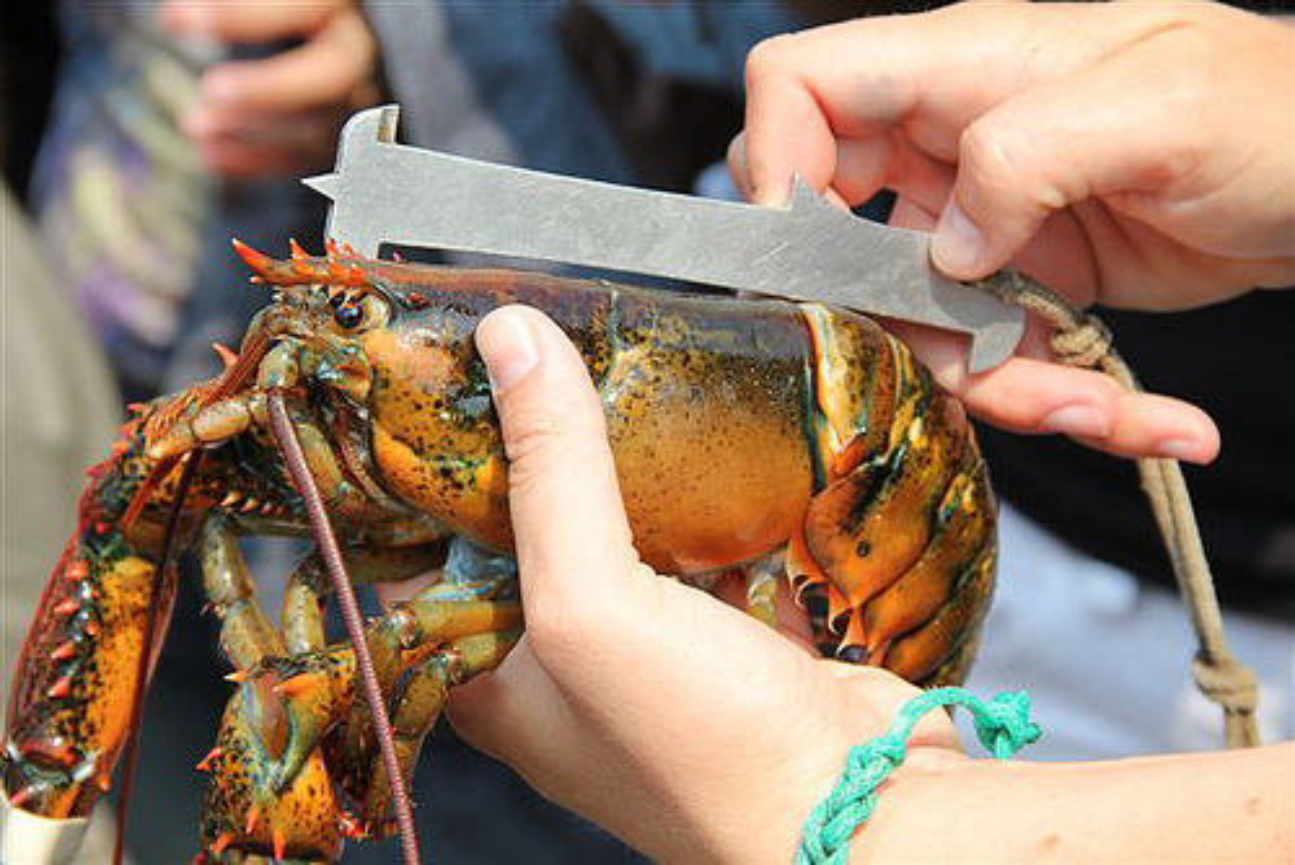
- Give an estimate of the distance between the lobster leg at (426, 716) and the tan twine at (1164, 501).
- about 21 centimeters
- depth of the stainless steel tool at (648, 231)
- about 51 centimeters
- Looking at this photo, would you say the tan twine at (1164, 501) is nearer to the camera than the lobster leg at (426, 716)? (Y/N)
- N
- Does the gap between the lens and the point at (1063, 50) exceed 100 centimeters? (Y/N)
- N
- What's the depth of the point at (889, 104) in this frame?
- about 58 centimeters
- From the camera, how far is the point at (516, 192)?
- about 50 centimeters
